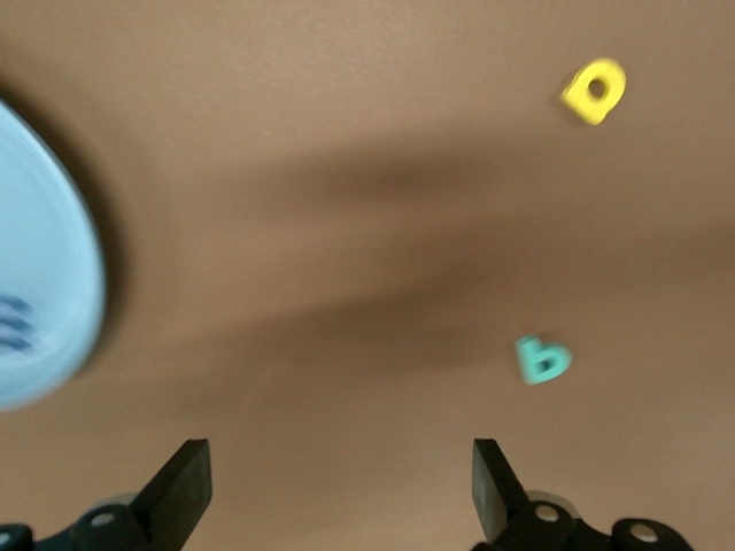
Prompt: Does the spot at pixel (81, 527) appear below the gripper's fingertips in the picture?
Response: yes

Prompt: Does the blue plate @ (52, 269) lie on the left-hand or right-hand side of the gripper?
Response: left

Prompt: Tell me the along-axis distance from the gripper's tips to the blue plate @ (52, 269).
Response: ~3.3 inches

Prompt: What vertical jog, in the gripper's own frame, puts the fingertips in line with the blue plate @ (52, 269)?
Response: 2.4 inches up

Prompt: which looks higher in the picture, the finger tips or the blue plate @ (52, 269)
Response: the blue plate @ (52, 269)

